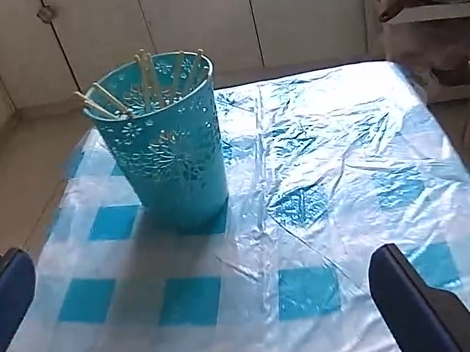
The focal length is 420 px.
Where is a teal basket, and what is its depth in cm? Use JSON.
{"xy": [167, 152], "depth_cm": 39.5}
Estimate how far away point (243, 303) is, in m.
0.35
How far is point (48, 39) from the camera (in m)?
1.50
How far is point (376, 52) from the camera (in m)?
1.34
